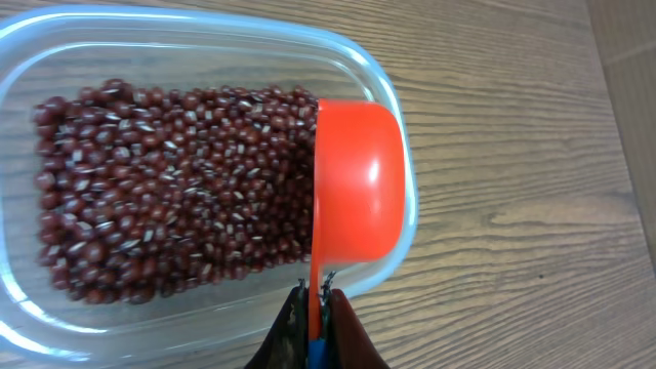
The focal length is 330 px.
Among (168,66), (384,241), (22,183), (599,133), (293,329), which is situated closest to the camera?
(293,329)

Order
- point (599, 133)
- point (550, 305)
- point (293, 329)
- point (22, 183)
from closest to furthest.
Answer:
point (293, 329) < point (22, 183) < point (550, 305) < point (599, 133)

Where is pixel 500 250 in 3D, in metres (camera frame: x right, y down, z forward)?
(0.150, 0.058, 0.283)

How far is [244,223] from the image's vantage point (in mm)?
165

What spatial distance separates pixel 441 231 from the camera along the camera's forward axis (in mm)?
257

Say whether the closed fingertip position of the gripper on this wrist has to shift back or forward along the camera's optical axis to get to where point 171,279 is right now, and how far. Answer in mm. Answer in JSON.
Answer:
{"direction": "forward", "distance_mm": 45}

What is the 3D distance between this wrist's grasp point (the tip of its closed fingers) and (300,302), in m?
0.018

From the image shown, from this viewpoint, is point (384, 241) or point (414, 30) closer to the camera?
point (384, 241)

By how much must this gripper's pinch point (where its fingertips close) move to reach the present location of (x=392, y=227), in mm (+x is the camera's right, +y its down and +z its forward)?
(20, -22, 5)

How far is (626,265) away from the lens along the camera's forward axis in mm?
366

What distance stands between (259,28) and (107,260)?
0.158 meters

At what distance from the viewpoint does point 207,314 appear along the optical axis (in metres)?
0.177

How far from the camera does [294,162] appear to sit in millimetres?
180

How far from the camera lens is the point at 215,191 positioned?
16.0 cm

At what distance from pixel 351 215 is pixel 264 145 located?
0.091 meters

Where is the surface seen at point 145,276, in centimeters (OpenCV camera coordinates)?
(-7.3, 3.8, 13.5)

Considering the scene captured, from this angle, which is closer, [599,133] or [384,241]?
[384,241]

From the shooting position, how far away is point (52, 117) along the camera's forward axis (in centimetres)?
12.5

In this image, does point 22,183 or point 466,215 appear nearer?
point 22,183

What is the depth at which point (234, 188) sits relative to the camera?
0.540ft

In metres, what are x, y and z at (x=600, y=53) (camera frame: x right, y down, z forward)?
(0.350, -0.164, 0.420)

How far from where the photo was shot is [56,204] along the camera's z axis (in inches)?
4.93

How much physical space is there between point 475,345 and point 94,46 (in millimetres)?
318

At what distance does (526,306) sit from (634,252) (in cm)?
20.5

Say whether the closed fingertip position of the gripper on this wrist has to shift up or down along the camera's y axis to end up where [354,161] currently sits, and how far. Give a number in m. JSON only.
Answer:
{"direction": "up", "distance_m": 0.041}

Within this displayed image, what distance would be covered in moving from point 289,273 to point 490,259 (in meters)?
0.176

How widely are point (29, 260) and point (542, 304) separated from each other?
1.203 ft
